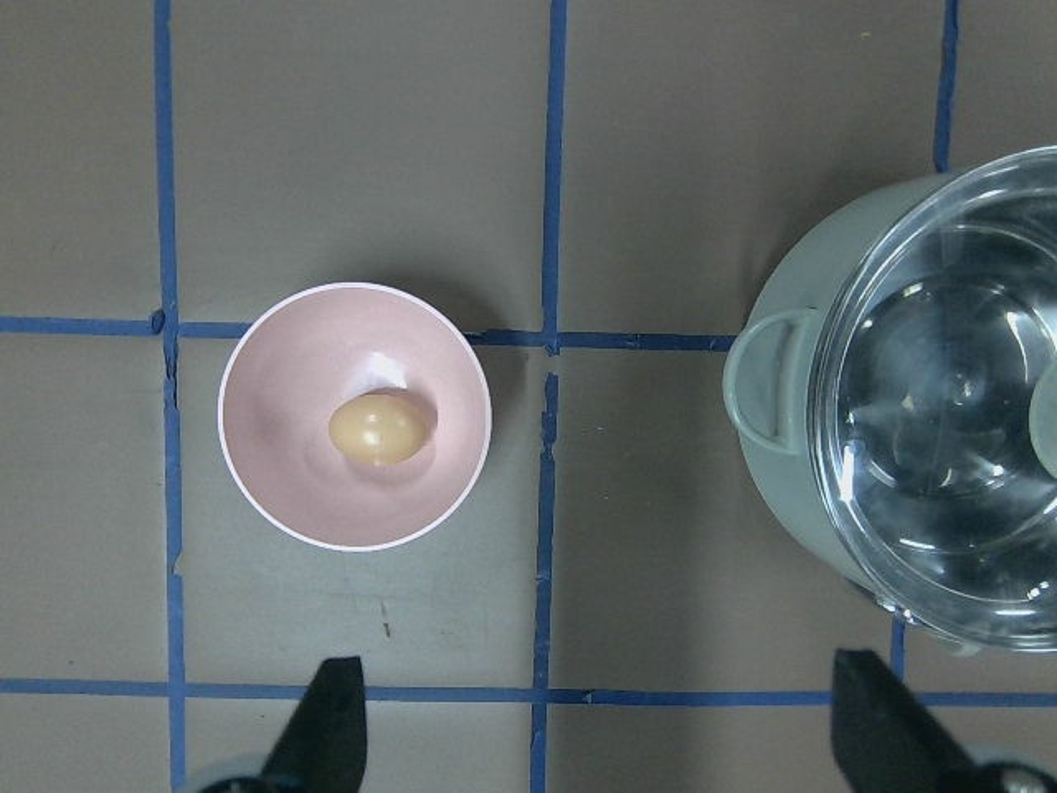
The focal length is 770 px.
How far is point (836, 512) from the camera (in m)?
0.360
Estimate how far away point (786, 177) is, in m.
0.480
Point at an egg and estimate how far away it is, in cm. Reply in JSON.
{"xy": [380, 428], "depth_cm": 44.8}
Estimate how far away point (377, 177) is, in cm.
47.4
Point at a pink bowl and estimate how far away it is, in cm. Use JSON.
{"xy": [336, 342], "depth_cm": 46.9}
